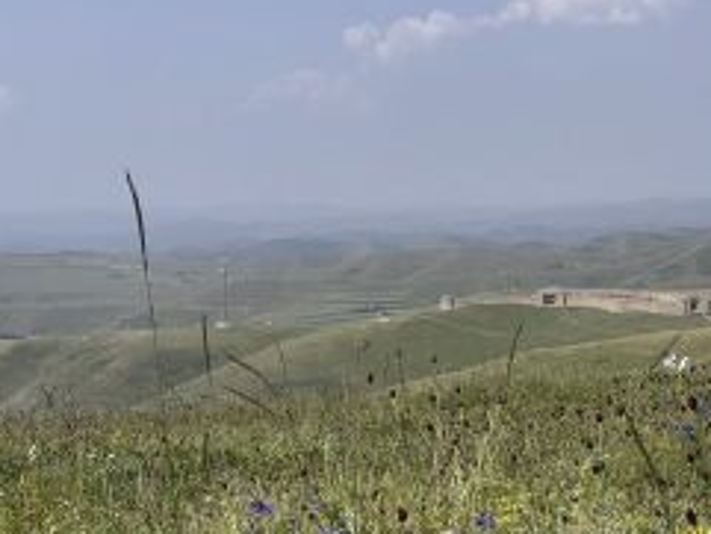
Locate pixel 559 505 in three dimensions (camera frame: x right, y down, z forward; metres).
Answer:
(1.04, 1.22, 7.49)

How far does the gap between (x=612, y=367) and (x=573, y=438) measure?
42.5ft

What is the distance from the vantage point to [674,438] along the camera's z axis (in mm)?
10072

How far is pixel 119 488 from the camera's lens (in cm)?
912

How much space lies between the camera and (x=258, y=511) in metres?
5.96

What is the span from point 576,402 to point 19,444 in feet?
19.8

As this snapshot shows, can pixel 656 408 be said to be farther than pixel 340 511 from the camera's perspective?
Yes

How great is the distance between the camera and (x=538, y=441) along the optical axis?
1054 cm

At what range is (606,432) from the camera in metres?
11.4

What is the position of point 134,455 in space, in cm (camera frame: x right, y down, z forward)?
(-165, 141, 1081)

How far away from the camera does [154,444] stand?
11.9 metres

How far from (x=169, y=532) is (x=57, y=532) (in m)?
0.80

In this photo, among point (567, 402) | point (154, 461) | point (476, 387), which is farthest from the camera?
point (476, 387)

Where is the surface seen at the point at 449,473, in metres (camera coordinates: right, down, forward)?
(0.51, 1.11, 7.88)

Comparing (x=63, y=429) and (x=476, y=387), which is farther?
(x=476, y=387)

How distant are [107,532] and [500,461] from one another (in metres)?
3.06

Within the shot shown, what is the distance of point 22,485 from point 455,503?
3722mm

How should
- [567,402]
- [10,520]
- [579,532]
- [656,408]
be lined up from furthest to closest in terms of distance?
[567,402] → [656,408] → [10,520] → [579,532]

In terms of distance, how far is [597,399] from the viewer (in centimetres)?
1570

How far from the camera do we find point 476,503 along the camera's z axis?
6.97 m

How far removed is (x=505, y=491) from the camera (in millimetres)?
7790

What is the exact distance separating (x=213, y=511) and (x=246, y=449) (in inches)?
150

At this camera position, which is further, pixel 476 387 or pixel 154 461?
pixel 476 387
